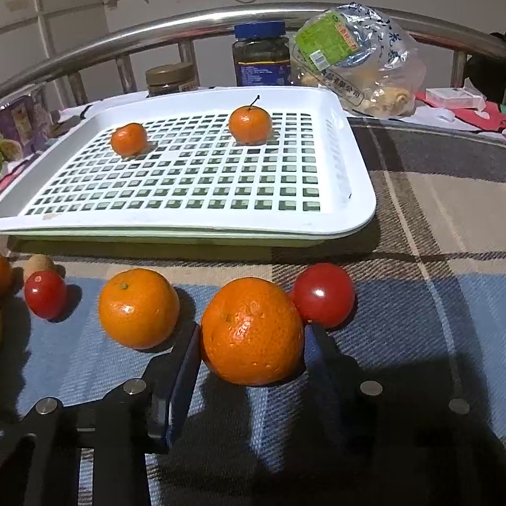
The tangerine seen at column 253, row 330 is approximately 0.039 metres in width.
Measured from the camera, the closer of the white slotted tray and the tomato seen at column 324, row 297 is the tomato.
Along the camera's viewing axis, the plastic food bag seen at column 351, row 50 is 0.294 metres out.
The straight-line distance between the plastic food bag seen at column 351, row 50 and the tomato seen at column 324, row 297 is 0.324 metres.
In camera coordinates, the tangerine seen at column 253, row 330 has a depth of 0.105 metres.
